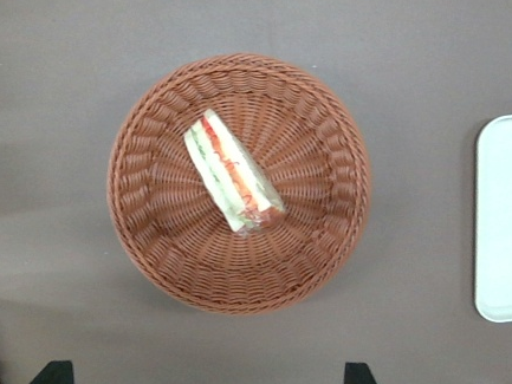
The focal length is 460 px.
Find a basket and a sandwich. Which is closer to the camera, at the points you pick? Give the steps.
Basket: at (149, 234), depth ≈ 55.0 cm
Sandwich: at (233, 173), depth ≈ 46.1 cm
Compare the depths: 46.1 < 55.0
Closer to the camera: sandwich
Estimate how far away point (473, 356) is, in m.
0.618
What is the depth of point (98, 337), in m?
0.611
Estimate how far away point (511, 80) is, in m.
0.539
